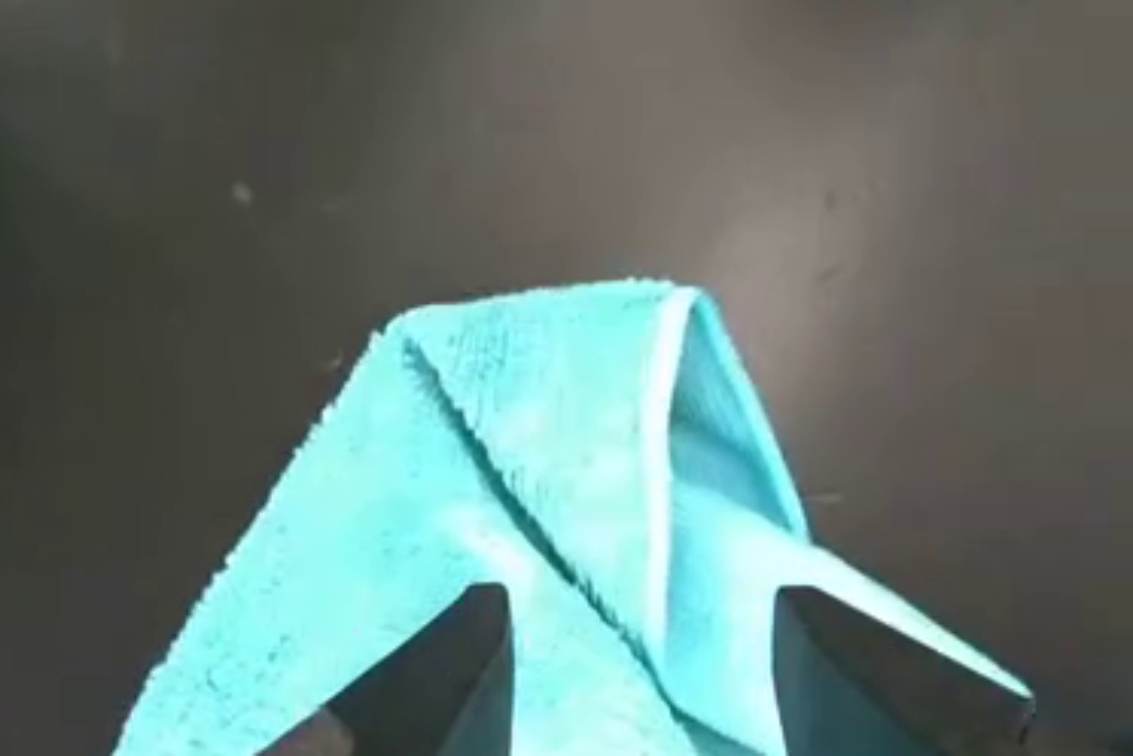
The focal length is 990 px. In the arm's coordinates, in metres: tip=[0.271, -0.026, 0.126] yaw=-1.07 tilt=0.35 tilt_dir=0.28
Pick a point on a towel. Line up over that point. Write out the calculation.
Towel: at (555, 416)
Where the gripper would land: (565, 541)
Error right in the image: about -0.003 m
Error up in the image: about 0.027 m
Image right, in the arm's axes = (cos(yaw), sin(yaw)) = (cos(-1.07), sin(-1.07)) = (0.480, -0.877)
Image up, in the arm's axes = (-sin(yaw), cos(yaw)) = (0.877, 0.480)
Move = error right * image right + error up * image up = -0.003 * (0.480, -0.877) + 0.027 * (0.877, 0.480) = (0.022, 0.016) m
New position = tip + move = (0.271, -0.026) + (0.022, 0.016) = (0.293, -0.010) m
Distance to move = sqrt(0.022^2 + 0.016^2) = 0.027 m
Lined up to begin with (within 0.02 m)? 0.027 >= 0.02, so no
